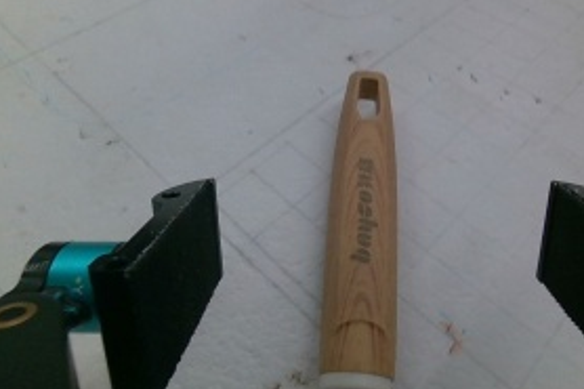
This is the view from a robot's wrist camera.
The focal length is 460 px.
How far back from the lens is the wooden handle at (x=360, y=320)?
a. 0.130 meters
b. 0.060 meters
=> a.
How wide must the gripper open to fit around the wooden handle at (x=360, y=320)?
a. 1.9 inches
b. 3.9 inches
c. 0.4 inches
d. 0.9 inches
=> d.
